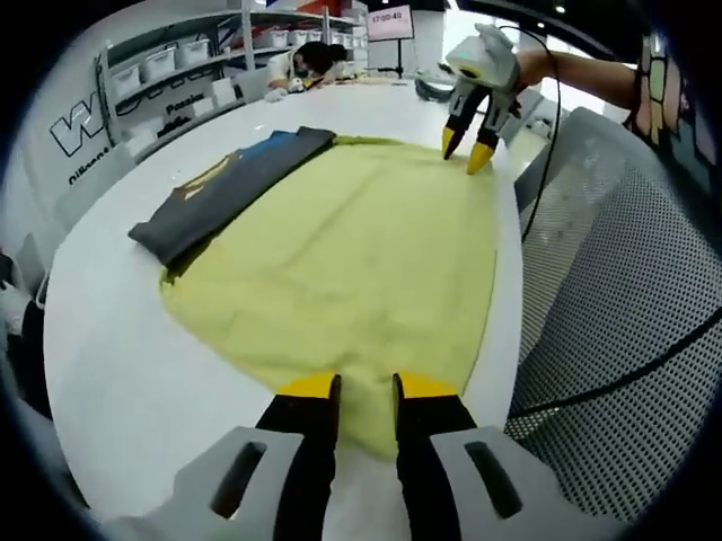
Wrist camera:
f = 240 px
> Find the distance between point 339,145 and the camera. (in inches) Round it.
roughly 13 in
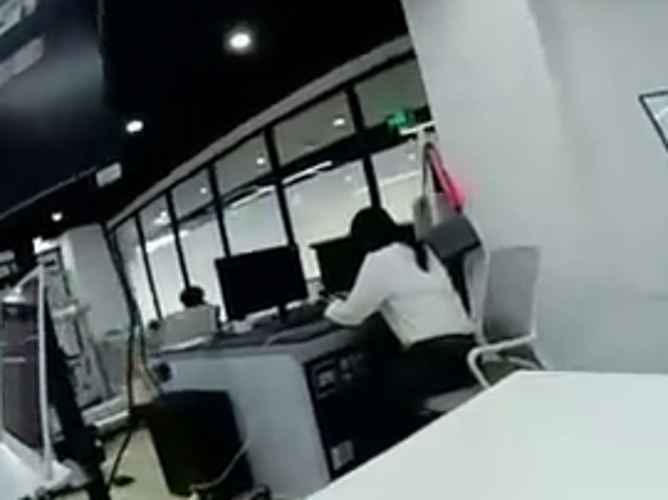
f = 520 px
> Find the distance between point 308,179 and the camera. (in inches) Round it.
roughly 171 in
